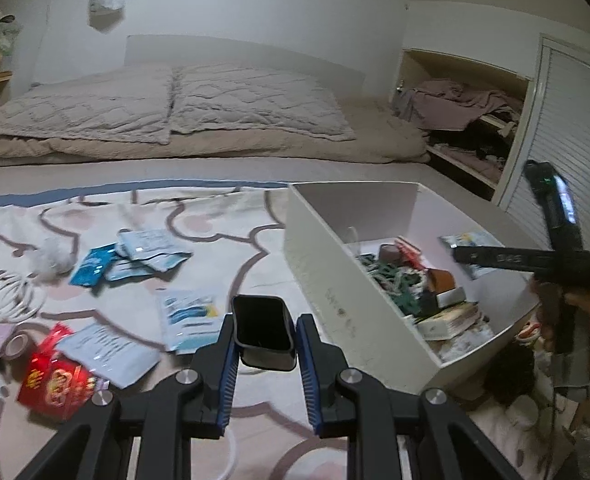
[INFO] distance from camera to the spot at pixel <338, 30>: 1.036 m.
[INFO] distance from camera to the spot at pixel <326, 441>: 0.198 m.
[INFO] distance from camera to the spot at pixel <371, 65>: 1.190 m.
